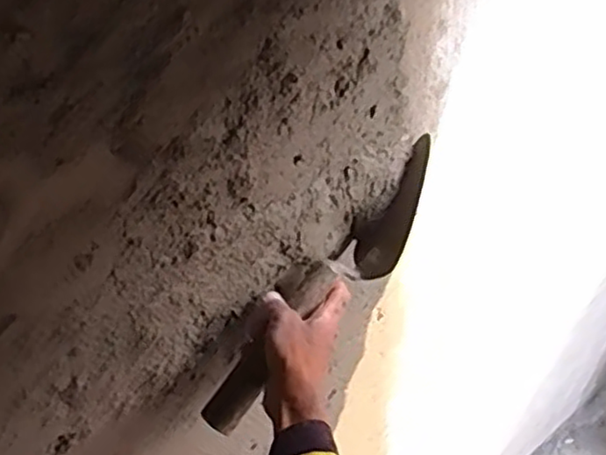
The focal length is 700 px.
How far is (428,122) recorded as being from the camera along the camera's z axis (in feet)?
2.217

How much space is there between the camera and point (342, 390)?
888 mm

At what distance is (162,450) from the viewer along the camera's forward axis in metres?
0.676

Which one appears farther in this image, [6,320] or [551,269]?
[551,269]

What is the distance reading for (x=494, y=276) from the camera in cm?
168.4

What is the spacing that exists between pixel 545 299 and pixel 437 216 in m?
0.325

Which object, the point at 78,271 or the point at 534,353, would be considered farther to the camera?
the point at 534,353

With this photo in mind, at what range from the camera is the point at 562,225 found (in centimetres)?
155.1

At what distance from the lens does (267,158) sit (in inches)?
21.76

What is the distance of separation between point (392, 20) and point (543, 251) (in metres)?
1.147

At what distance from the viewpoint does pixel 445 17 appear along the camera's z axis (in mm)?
614

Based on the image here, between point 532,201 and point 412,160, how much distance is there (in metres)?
1.012

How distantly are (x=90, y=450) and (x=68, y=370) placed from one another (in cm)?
11.4

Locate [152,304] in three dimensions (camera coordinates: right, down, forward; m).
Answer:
(-0.118, 0.061, 0.542)

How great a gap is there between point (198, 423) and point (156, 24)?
41.2 cm

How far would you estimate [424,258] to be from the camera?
1.774 meters

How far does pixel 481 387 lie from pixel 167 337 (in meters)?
1.330

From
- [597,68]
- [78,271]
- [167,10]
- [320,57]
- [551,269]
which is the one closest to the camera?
[167,10]

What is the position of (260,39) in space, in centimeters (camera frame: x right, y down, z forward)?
(-2.9, -12.6, 48.5)

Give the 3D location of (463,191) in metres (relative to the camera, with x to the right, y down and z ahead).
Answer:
(0.381, -0.083, 1.682)

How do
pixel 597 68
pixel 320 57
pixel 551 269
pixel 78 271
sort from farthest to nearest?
pixel 551 269 → pixel 597 68 → pixel 320 57 → pixel 78 271

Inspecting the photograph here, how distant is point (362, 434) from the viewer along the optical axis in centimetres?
100.9

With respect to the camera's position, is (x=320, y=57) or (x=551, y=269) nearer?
(x=320, y=57)
